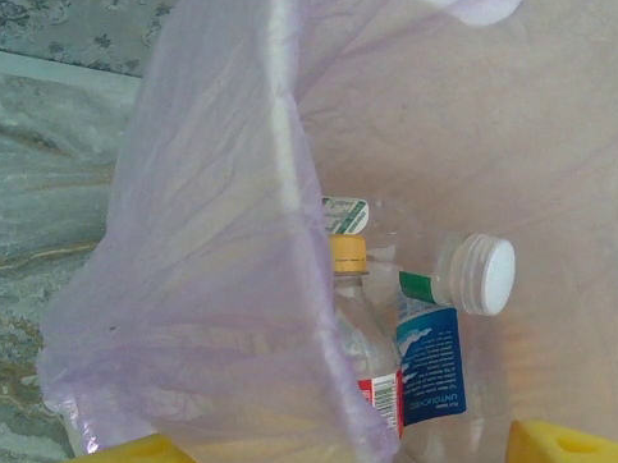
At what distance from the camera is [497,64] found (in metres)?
0.241

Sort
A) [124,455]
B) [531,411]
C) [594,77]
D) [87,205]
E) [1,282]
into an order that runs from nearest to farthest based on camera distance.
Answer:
1. [124,455]
2. [594,77]
3. [531,411]
4. [1,282]
5. [87,205]

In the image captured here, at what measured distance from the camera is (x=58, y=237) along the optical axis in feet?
1.106

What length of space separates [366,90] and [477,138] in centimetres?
6.8

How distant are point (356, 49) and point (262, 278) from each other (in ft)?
0.639

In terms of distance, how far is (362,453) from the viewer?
0.061m

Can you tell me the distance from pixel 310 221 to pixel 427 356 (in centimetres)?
21.7

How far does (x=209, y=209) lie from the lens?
7.5cm

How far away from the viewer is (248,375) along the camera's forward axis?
0.226 ft

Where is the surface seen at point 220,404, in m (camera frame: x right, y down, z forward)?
(-0.013, 0.025, 0.072)

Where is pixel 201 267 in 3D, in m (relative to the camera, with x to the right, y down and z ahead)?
(-0.016, 0.005, 0.075)

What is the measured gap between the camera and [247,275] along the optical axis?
6.9 centimetres

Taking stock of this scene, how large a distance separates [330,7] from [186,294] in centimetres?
16.2

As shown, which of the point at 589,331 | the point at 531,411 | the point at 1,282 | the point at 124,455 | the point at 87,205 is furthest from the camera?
the point at 87,205

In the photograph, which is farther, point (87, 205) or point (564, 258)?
point (87, 205)

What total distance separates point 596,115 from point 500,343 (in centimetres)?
14.1

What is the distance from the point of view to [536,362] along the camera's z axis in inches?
10.96

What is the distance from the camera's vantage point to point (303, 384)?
0.063 meters

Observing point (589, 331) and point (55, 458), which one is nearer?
point (589, 331)

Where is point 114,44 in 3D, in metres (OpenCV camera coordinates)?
(-0.143, -0.138, 0.392)

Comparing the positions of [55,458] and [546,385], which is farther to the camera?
[55,458]

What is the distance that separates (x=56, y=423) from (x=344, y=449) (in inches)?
11.60

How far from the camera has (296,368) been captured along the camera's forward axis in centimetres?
6.4
